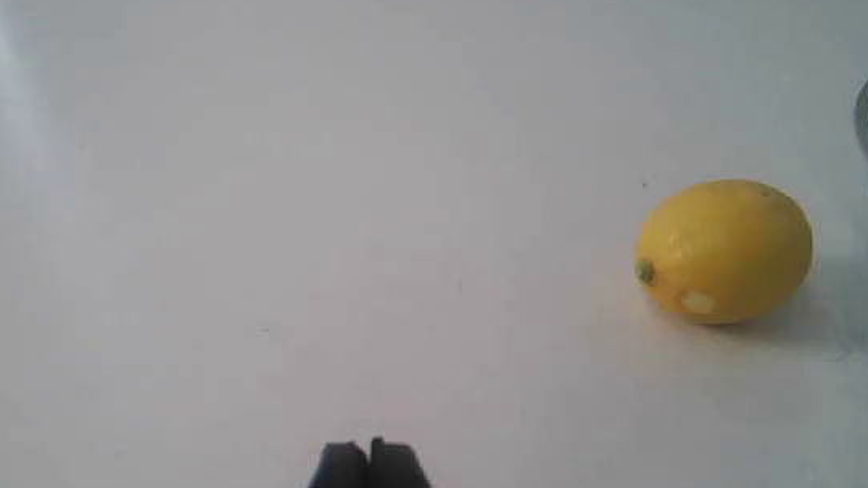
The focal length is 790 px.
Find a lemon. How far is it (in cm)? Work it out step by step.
Pixel: (725, 250)
Opposite edges: (724, 179), (724, 324)
Span in pixels = 324 - 179 = 145 px
Physical span: about 5.5 cm
Distance = focal length * physical span / span in pixels = 790 * 5.5 / 145 = 30.0 cm
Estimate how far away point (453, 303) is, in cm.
33.6
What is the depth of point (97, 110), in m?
0.47
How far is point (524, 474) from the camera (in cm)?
27.2
